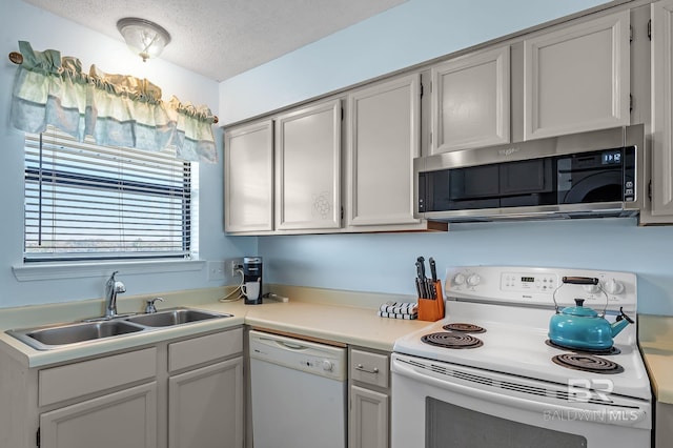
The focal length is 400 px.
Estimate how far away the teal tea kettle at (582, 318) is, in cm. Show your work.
Edge pixels: (549, 322), (634, 322)
True size ≈ 30.3 cm
Apparent size = 634 - 549 = 85 px
Distance = focal length × true size / apparent size = 400 × 30.3 / 85 = 142.6 cm
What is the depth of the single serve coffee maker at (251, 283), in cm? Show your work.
Edge pixels: (252, 256), (252, 304)
True size ≈ 32.2 cm
Apparent size = 304 - 256 = 48 px
Distance = focal length × true size / apparent size = 400 × 32.2 / 48 = 268.3 cm
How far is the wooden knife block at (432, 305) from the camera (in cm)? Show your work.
Edge pixels: (432, 282), (432, 322)
True size ≈ 19.8 cm
Apparent size = 322 - 282 = 40 px
Distance = focal length × true size / apparent size = 400 × 19.8 / 40 = 198.0 cm
